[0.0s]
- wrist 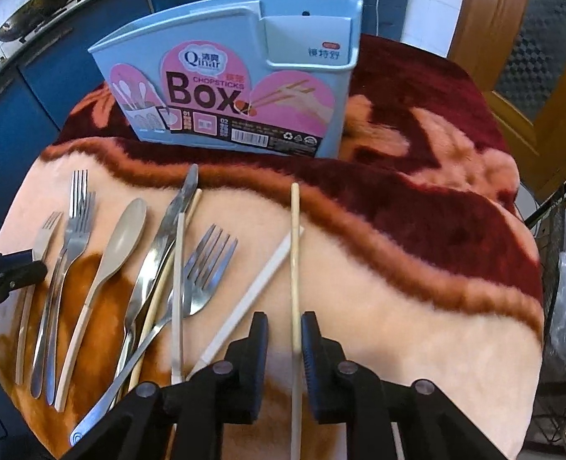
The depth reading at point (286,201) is 156 mm.
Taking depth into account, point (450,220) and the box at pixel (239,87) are 157 mm apart.
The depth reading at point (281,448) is 90 mm.
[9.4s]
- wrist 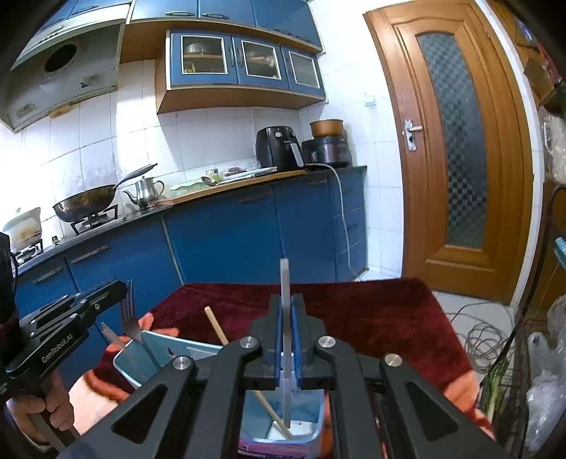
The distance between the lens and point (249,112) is 1271 mm.
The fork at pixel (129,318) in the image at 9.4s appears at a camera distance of 171 mm.
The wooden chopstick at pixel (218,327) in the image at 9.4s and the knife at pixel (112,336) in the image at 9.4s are 109 mm apart.
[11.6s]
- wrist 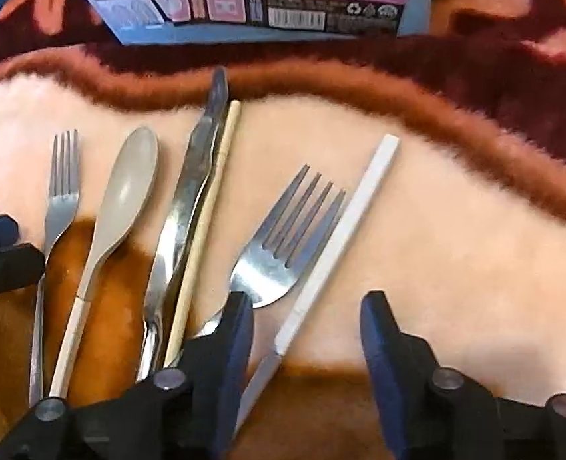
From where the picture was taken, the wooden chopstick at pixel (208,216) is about 159 mm away.
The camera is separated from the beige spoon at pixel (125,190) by 169 mm.
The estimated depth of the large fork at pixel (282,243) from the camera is 150 mm.
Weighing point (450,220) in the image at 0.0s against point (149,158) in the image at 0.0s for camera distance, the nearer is point (450,220) in the image at 0.0s.
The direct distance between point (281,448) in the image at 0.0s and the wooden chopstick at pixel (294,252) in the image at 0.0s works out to 105 mm.
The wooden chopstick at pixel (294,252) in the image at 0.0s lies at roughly 138 mm from the camera.
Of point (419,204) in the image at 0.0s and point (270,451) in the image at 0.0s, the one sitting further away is point (419,204) in the image at 0.0s.
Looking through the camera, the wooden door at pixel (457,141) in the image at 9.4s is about 771 mm away.
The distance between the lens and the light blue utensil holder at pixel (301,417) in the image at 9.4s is 174 mm.
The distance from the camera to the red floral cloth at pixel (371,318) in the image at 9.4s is 304 mm.
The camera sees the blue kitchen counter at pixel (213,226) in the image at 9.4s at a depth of 758 mm.
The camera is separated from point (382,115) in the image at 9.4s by 1083 mm.
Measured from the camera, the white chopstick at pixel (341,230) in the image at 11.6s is 144 mm away.
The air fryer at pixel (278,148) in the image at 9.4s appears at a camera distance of 1107 mm.
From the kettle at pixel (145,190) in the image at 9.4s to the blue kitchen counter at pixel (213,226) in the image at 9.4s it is 496 mm.
